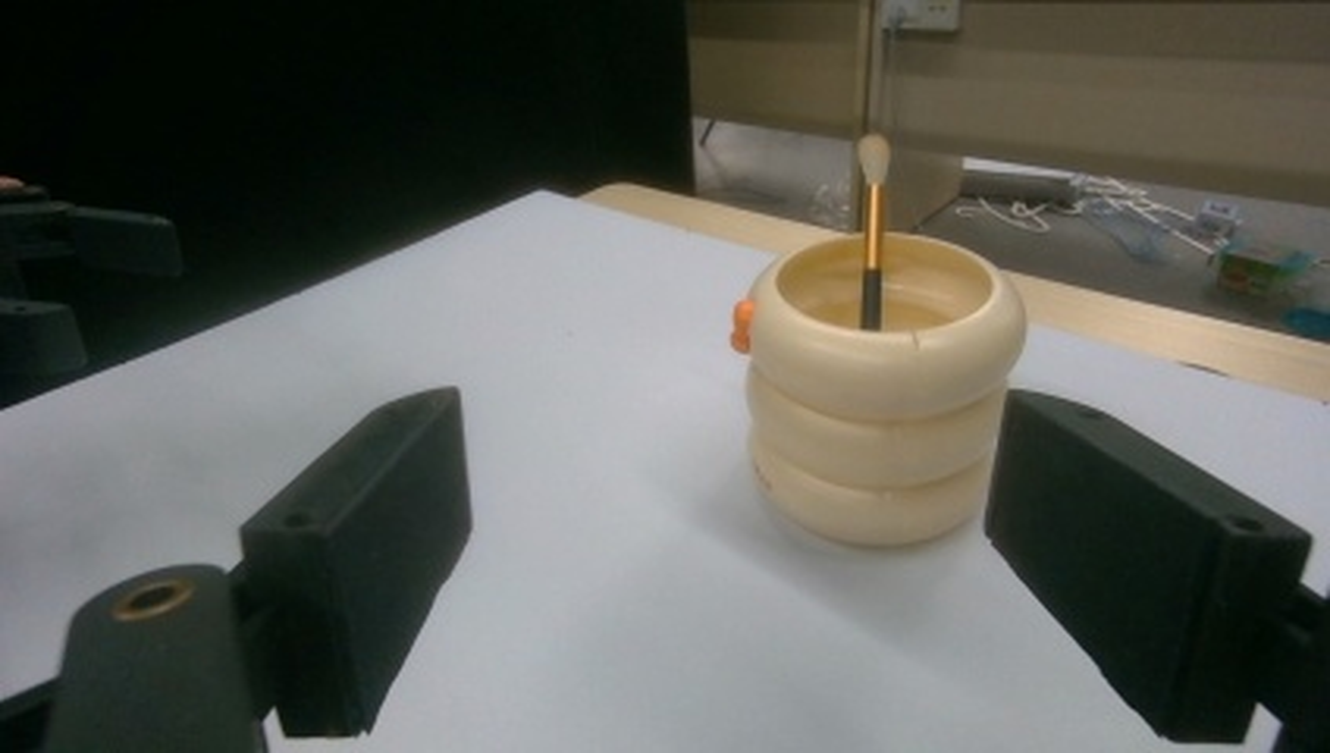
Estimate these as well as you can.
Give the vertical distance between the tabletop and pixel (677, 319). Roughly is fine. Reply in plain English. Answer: Measured up from the tabletop, pixel (677, 319) is at 0 cm.
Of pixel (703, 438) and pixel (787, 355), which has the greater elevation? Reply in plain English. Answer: The one that's higher is pixel (787, 355).
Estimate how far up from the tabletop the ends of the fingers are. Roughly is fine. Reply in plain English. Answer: The fingertips are 16 cm off the tabletop.
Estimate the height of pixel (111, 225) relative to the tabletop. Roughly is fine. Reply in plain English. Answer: Pixel (111, 225) is 14 cm above the tabletop.
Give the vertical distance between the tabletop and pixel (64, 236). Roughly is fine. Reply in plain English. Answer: Relative to the tabletop, the height of pixel (64, 236) is 14 cm.
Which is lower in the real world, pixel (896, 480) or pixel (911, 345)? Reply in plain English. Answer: The one that's lower is pixel (896, 480).
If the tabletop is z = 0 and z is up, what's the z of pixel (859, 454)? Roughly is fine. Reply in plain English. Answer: Measured up from the tabletop, pixel (859, 454) is at 6 cm.
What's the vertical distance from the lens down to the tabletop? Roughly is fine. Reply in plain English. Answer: The lens's height over the tabletop is 23 cm.
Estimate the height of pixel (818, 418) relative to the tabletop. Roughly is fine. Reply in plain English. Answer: Pixel (818, 418) is 7 cm above the tabletop.
